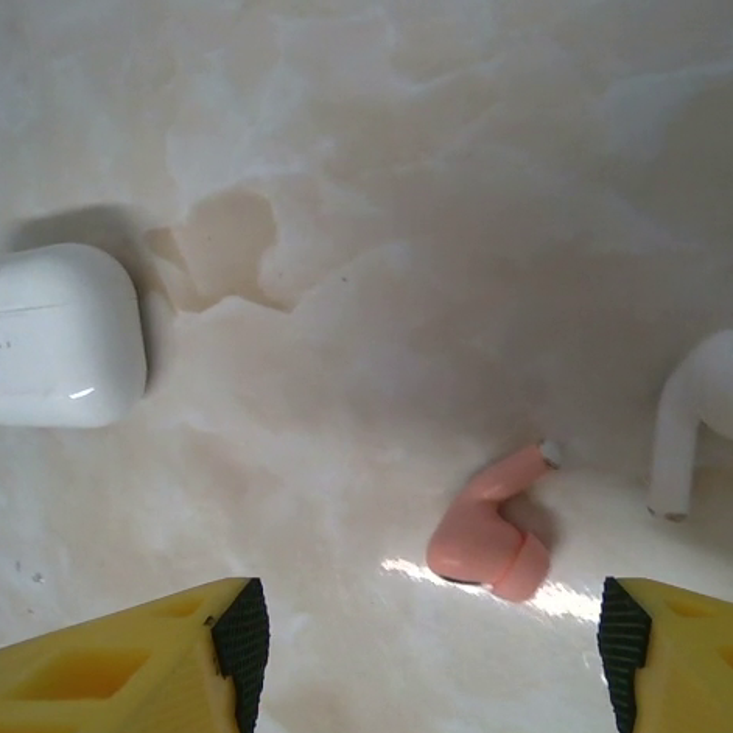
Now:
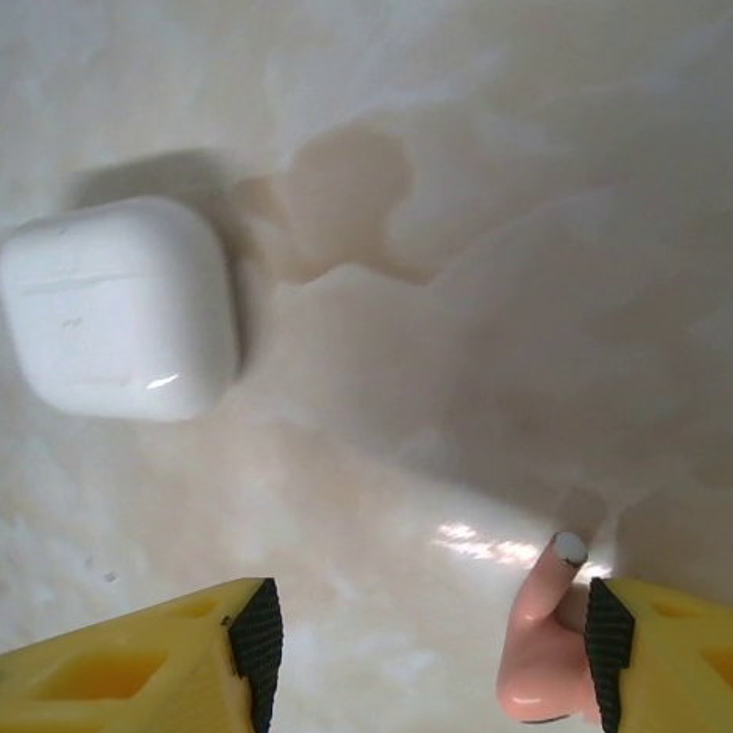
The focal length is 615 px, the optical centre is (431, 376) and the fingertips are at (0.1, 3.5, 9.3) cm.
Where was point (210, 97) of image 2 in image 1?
[124, 163]
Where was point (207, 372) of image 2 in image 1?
[121, 384]
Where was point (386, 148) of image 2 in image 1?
[258, 206]
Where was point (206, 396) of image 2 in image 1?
[120, 404]
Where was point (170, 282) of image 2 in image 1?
[87, 311]
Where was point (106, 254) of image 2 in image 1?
[35, 289]
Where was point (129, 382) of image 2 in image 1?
[54, 394]
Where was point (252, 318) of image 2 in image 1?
[158, 340]
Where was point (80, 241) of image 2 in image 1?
[13, 278]
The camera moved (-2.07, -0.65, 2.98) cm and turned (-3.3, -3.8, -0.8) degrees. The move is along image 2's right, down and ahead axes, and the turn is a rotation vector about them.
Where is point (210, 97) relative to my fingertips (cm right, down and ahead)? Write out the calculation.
Match in image 1: (124, 163)
Lens distortion: small, but there's too little parallax to triangulate reliably
Depth by eye ≈ 11.9 cm
Right of the camera = (x − centre x) × depth ÷ focal length = (210 − 431) × 11.9 ÷ 615 = -4.3 cm
Down from the camera = (y − centre y) × depth ÷ focal length = (97 − 376) × 11.9 ÷ 615 = -5.4 cm
From the fingertips = (right, down, depth) − fingertips = (-4.3, -5.4, 11.9) − (0.1, 3.5, 9.3) = (-4.4, -8.9, 2.6) cm
Between the fingers? no
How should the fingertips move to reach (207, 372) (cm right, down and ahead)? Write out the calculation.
Match in image 1: (121, 384)
Lens distortion: small, but there's too little parallax to triangulate reliably
Depth by eye ≈ 11.9 cm
Right of the camera = (x − centre x) × depth ÷ focal length = (207 − 431) × 11.9 ÷ 615 = -4.3 cm
Down from the camera = (y − centre y) × depth ÷ focal length = (372 − 376) × 11.9 ÷ 615 = -0.1 cm
From the fingertips = (right, down, depth) − fingertips = (-4.3, -0.1, 11.9) − (0.1, 3.5, 9.3) = (-4.4, -3.6, 2.6) cm
Between the fingers? no
